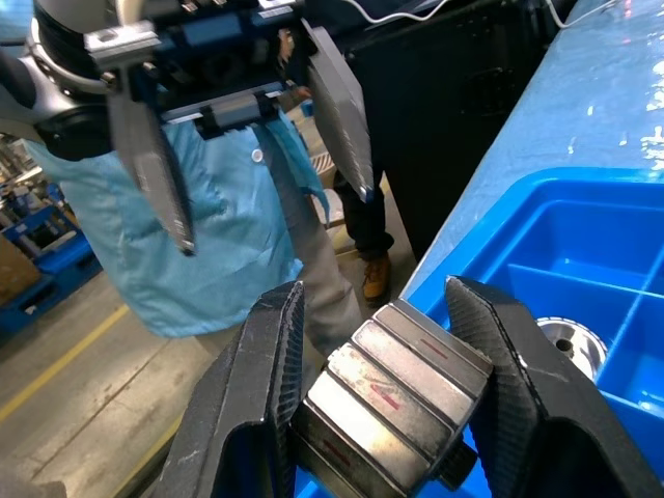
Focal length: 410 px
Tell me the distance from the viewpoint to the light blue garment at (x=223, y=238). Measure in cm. approximately 56.4 cm
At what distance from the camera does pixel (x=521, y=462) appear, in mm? approximately 66 mm
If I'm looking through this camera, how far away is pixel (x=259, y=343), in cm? approximately 7.4 cm
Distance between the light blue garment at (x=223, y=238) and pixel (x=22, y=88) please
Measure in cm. approximately 34.4 cm
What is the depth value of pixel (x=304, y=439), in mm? approximately 73 mm
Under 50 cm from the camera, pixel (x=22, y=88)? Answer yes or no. yes
